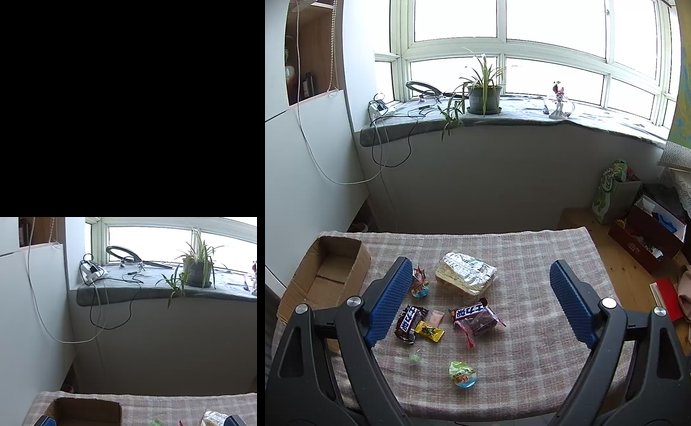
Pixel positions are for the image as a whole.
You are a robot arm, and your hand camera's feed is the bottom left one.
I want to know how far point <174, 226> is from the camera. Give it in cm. ~135.0cm
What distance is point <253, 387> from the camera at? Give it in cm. ~91.5cm
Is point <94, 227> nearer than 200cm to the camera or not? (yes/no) yes
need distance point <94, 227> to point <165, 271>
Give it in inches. ~24.7in
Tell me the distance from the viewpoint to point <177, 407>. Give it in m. ~0.463m
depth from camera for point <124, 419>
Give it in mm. ~431mm
